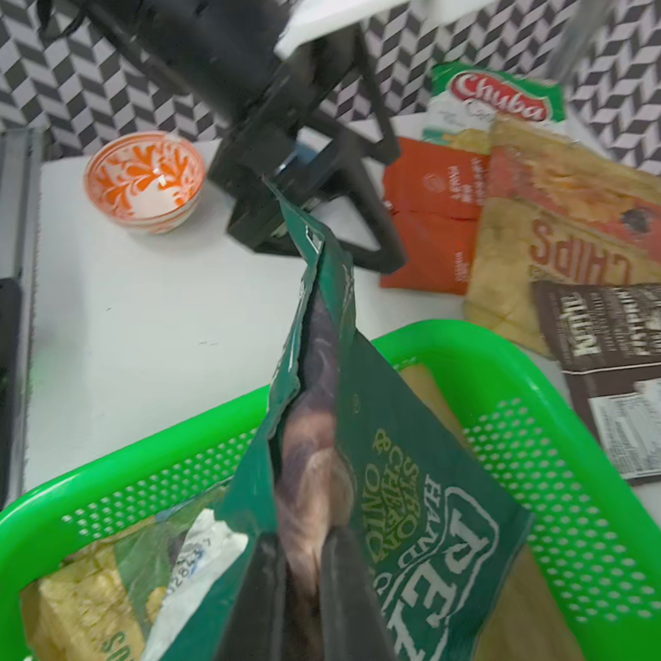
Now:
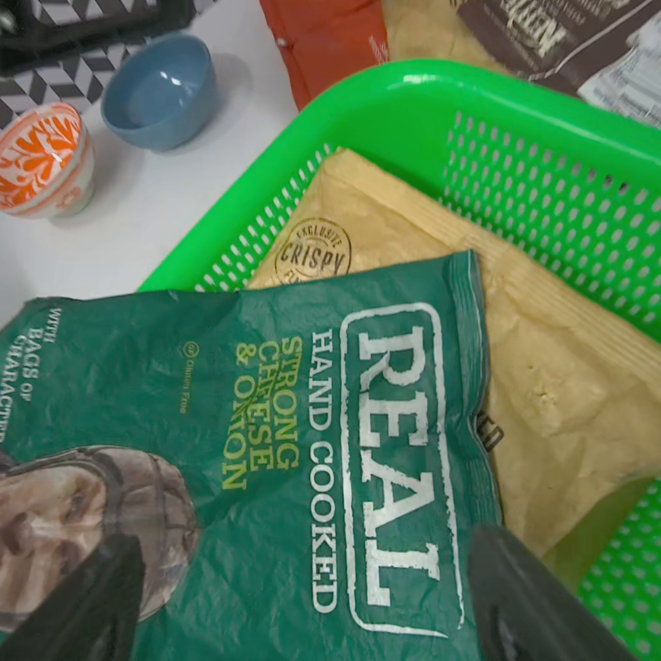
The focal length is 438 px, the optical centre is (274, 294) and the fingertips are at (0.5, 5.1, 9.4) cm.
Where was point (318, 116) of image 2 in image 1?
[418, 335]
